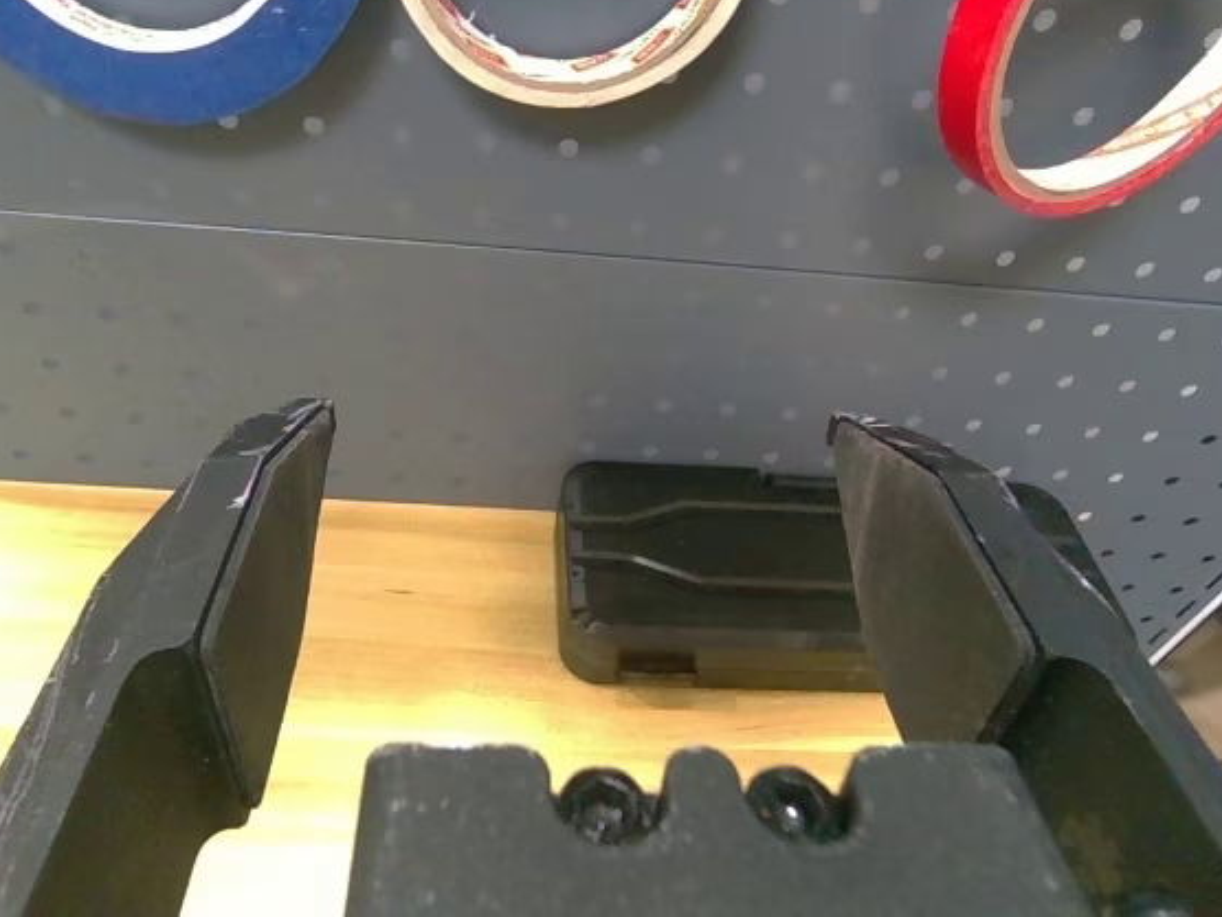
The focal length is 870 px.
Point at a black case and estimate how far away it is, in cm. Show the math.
Location: (697, 575)
Endpoints: (714, 685), (723, 468)
Span in the image = sqrt((723 - 714)^2 + (685 - 468)^2) = 217 px
Physical span: about 8.3 cm
Depth = focal length * physical span / span in the image = 870 * 8.3 / 217 = 33.3 cm
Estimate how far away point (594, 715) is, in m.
0.295
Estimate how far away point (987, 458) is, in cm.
34.4
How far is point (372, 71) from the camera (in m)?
0.240
